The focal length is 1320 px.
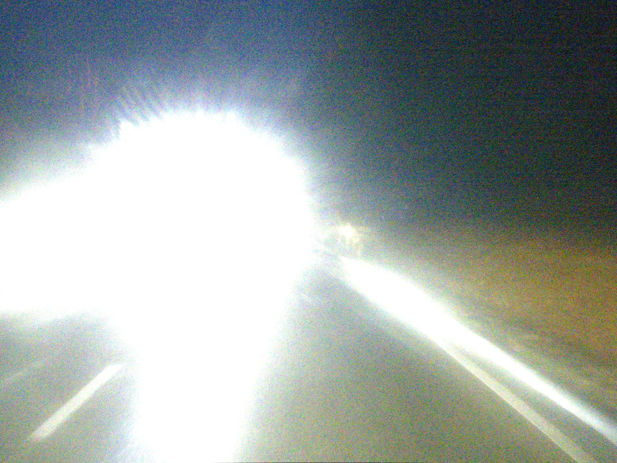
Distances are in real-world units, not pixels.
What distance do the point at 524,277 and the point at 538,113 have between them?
552 inches

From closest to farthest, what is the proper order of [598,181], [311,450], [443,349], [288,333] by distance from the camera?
[311,450] → [443,349] → [288,333] → [598,181]

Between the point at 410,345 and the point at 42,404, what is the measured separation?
240 inches

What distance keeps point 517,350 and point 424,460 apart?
5.59 m

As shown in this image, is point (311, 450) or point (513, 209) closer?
point (311, 450)

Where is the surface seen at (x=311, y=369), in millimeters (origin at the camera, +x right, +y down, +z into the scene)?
(33, 1322, 12733)

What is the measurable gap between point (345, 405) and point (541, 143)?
2429 cm

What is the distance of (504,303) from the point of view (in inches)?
803

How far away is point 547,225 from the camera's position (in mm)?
26581

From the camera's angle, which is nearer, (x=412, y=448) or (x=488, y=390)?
(x=412, y=448)

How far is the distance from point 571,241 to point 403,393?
1106cm

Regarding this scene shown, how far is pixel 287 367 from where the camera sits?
13.0 meters

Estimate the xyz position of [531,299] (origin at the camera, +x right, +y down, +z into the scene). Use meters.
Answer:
(3.20, 0.97, 18.89)

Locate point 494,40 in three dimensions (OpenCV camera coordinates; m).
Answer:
(5.18, -5.28, 36.72)

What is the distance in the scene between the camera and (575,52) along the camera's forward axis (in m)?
36.7

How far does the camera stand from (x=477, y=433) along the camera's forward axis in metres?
9.20

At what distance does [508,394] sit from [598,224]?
11706 mm

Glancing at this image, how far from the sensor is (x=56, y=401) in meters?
9.89

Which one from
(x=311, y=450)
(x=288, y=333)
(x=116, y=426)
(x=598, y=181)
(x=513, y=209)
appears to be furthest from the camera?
(x=513, y=209)

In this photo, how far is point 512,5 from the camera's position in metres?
36.6

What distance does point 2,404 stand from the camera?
10124 millimetres

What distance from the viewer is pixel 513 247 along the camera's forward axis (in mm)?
25935

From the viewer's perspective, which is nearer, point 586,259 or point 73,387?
point 73,387
